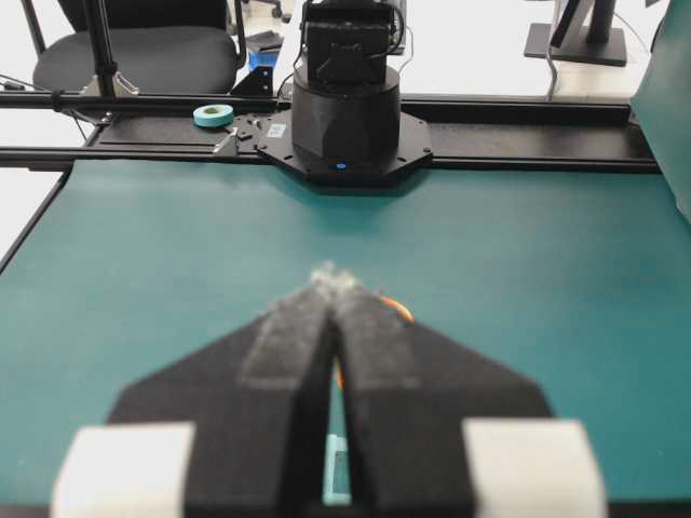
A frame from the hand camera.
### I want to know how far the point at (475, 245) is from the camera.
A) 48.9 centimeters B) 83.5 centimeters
A)

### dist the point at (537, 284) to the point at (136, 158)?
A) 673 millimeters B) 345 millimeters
B)

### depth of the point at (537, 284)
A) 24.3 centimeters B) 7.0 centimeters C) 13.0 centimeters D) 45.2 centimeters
D)

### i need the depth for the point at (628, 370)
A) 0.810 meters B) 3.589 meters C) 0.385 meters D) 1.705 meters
C)

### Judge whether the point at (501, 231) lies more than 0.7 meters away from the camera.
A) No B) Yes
A)

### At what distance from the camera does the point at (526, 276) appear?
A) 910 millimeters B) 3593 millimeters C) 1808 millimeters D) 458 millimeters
D)

